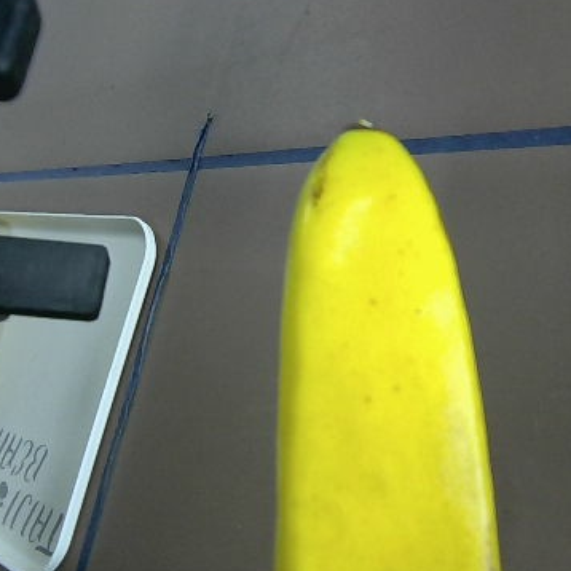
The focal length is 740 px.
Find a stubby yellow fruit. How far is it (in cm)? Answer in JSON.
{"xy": [388, 547], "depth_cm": 10.7}
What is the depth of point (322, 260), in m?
0.12
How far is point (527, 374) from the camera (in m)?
0.34
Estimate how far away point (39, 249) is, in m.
0.29
